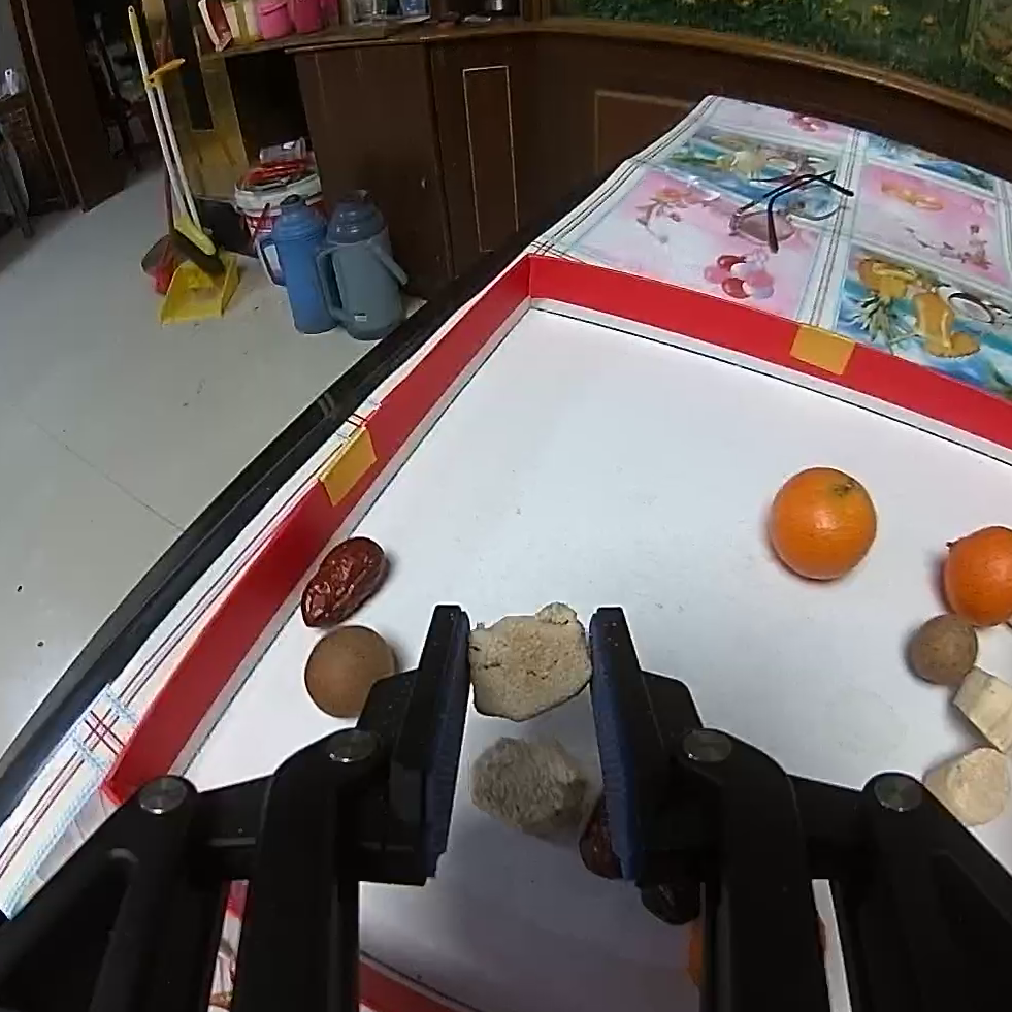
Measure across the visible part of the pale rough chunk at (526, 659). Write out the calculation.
Physical size ≈ 2.0 cm
Edge pixels: (514, 614), (542, 713)
Size in pixels = √((542 - 514)² + (713 - 614)²) = 103 px
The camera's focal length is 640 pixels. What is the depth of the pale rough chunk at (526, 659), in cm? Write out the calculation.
Distance from the camera = focal length × physical size / size in pixels = 640 × 2.0 / 103 = 12.4 cm
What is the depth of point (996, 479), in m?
0.218
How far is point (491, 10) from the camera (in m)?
1.236
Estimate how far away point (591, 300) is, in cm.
27.6
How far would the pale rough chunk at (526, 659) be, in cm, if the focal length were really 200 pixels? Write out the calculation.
Distance from the camera = focal length × physical size / size in pixels = 200 × 2.0 / 103 = 3.9 cm
